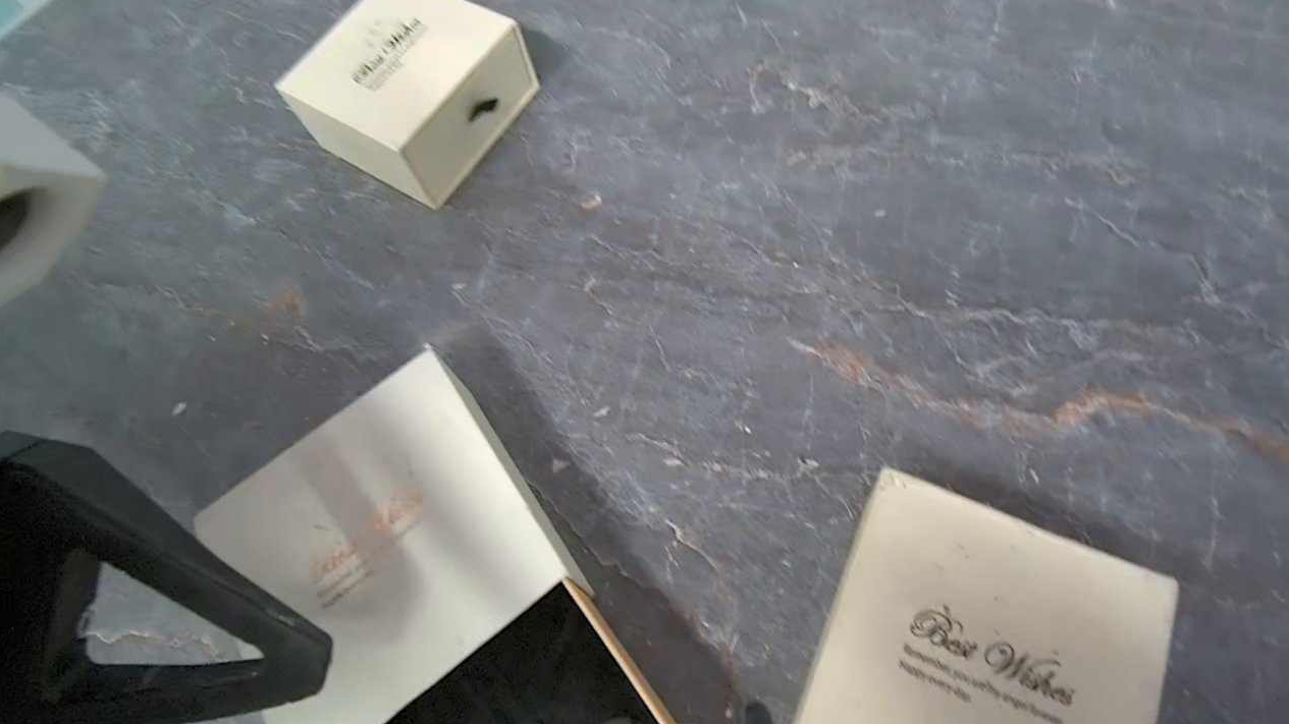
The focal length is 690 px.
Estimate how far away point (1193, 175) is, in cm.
26.5
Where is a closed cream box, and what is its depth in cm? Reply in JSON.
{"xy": [409, 87], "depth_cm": 28.9}
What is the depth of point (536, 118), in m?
0.322
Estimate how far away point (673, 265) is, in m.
0.280
